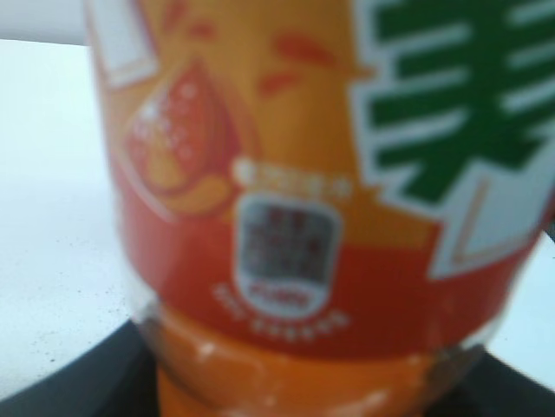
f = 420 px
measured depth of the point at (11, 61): 32.2 centimetres
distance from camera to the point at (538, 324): 20.0 centimetres
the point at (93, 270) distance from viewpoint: 18.1 centimetres
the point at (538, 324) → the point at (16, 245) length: 23.8 centimetres
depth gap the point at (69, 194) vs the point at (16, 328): 6.3 centimetres
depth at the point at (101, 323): 16.2 centimetres
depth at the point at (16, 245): 18.6 centimetres
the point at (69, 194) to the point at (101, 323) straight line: 8.4 centimetres
